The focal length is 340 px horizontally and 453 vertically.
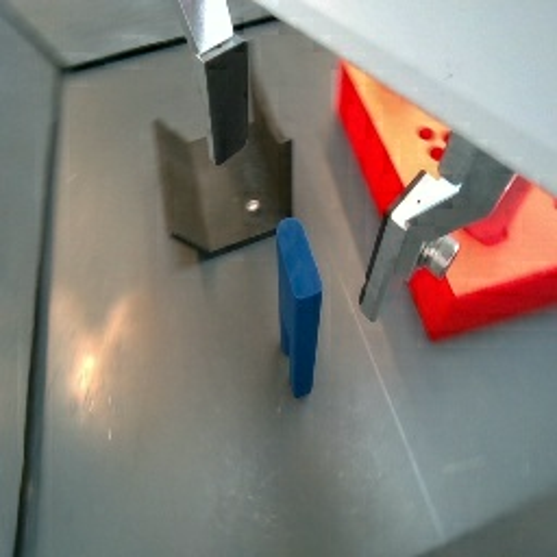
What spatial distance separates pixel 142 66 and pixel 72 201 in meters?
0.19

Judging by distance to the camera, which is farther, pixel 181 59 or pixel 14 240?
pixel 181 59

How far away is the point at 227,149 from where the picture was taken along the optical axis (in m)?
0.16

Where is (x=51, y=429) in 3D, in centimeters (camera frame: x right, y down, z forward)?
(-15.9, 8.1, 24.3)

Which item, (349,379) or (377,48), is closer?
(377,48)

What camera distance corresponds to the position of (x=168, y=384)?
0.26 metres

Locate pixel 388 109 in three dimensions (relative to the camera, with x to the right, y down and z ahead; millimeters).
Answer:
(105, -115, 305)

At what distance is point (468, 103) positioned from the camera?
64 mm

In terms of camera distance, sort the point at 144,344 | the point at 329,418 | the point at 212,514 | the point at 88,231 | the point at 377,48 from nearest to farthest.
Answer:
1. the point at 377,48
2. the point at 212,514
3. the point at 329,418
4. the point at 144,344
5. the point at 88,231

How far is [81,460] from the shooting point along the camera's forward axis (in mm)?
233

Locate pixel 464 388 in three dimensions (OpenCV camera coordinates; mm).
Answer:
(139, 58, 243)

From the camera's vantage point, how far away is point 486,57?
0.06 meters

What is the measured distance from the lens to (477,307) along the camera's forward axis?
239 millimetres

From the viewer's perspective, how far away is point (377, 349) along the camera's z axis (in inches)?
10.21

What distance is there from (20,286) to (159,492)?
0.578 feet

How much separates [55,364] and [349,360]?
0.751 ft

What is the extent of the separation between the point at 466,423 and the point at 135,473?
0.745ft

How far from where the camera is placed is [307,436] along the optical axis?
234mm

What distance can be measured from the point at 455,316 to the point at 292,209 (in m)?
0.16

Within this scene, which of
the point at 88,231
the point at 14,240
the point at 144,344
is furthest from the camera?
the point at 88,231

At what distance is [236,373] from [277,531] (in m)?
0.09

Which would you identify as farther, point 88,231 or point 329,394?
point 88,231

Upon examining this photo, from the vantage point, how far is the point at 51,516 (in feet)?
0.72
